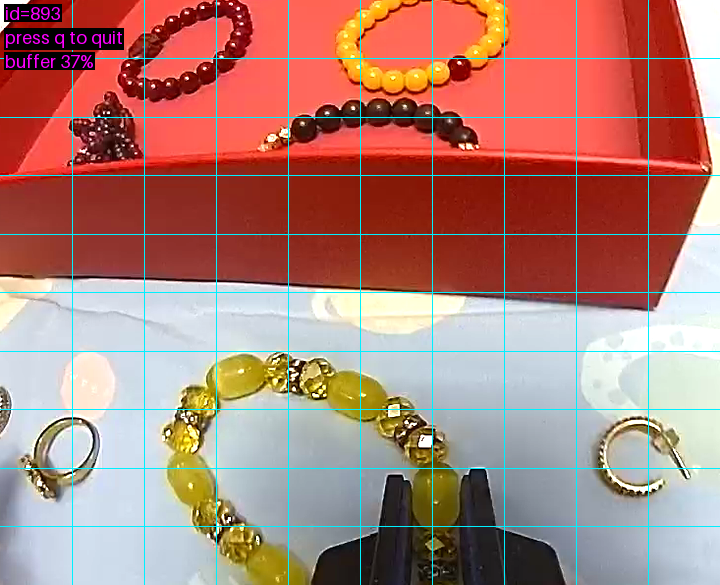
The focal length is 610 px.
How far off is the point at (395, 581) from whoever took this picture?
Somewhere near 3.4 in.
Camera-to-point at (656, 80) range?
5.3 in.
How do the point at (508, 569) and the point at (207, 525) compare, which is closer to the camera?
The point at (508, 569) is closest.
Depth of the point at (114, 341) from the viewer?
6.5 in or so.
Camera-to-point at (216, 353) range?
It's 6.1 in away.
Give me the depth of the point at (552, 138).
The depth is 6.5 in.
